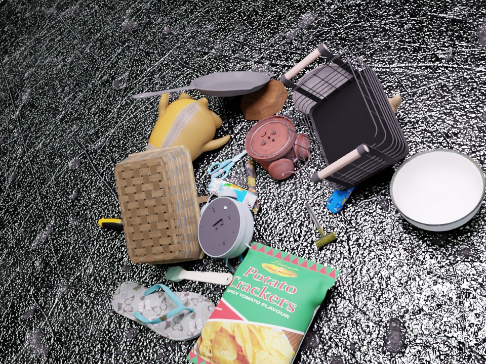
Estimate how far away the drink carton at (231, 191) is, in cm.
102.1
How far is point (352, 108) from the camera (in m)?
0.798
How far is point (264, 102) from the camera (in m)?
1.155
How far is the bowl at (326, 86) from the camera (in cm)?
104.7
